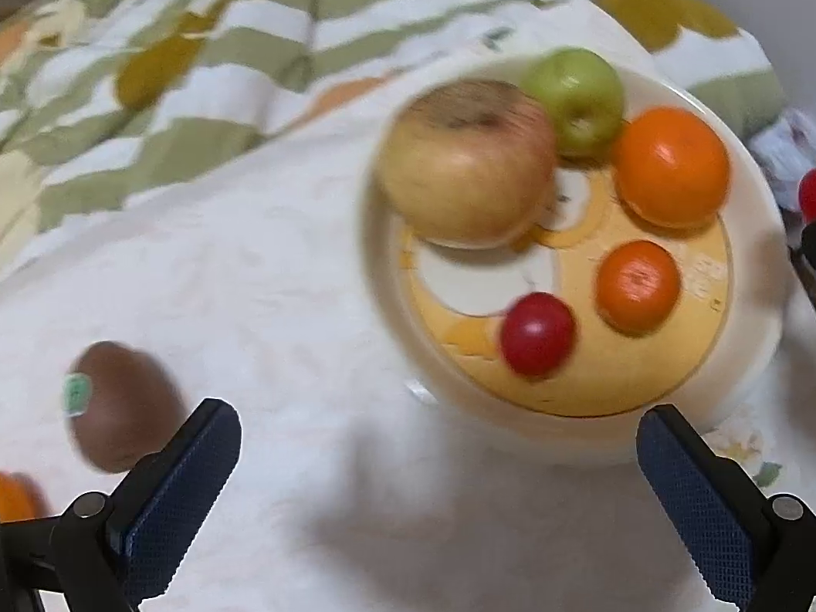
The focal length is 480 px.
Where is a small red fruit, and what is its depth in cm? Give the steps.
Pixel: (537, 334)
Edge pixels: (517, 376), (556, 298)
Apparent size = √((556 − 517)² + (376 − 298)²) = 87 px
Real size ≈ 3.3 cm
Distance = focal length × real size ÷ apparent size = 480 × 3.3 ÷ 87 = 18.2 cm
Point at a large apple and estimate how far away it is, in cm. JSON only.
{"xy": [467, 163], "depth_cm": 16.2}
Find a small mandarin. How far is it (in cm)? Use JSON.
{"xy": [636, 286], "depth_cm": 17.5}
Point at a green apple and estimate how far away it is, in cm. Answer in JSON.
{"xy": [576, 99], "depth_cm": 19.6}
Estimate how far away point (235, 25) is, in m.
0.480
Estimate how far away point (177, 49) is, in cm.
50.6
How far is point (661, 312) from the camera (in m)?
0.177
